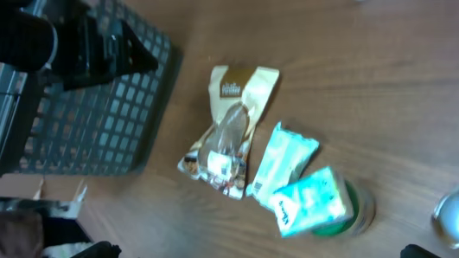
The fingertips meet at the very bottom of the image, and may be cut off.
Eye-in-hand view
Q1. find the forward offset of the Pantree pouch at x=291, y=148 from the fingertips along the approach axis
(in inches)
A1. Close to 11.7 inches.

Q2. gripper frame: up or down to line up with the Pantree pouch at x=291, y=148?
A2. Move down.

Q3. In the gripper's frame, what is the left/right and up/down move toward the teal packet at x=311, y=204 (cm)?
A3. Move the gripper 4.4 centimetres right and 8.8 centimetres down.

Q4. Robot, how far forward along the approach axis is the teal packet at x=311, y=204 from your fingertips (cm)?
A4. 15.8 centimetres or so.

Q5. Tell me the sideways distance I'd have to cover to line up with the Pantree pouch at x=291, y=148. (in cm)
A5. Approximately 3.6 centimetres right.

